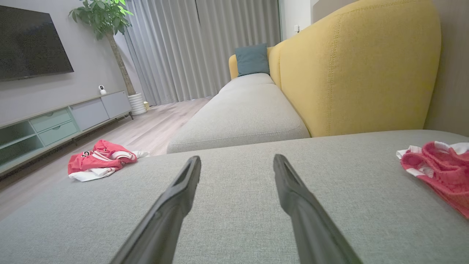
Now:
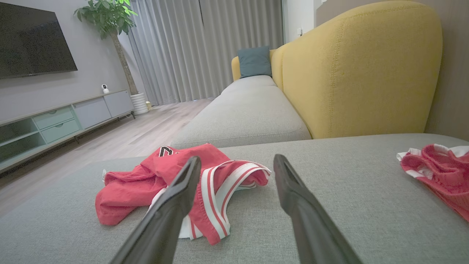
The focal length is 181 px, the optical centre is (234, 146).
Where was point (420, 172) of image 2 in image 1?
[421, 170]
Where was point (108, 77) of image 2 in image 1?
[105, 78]
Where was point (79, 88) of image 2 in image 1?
[76, 90]
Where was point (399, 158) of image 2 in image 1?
[399, 156]
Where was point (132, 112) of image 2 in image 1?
[130, 112]
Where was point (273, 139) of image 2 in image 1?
[272, 138]
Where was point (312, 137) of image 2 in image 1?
[310, 135]
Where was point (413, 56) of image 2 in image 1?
[411, 51]
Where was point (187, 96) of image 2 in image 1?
[185, 96]
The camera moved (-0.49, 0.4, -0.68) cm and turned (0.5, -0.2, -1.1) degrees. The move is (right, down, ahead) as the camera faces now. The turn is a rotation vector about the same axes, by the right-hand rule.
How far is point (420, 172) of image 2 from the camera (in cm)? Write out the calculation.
In image 1: (421, 170)
Lens distortion: too large to triangulate
Estimated depth: about 25.4 cm
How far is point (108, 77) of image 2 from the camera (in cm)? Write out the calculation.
In image 1: (105, 78)
Lens distortion: small
Corrected for the turn = (105, 78) rotated by (-0.5, 0.2, 1.1) degrees = (108, 78)
Disparity in y = 78 - 77 = 1 px, too small to triangulate
Estimated depth: about 296.2 cm
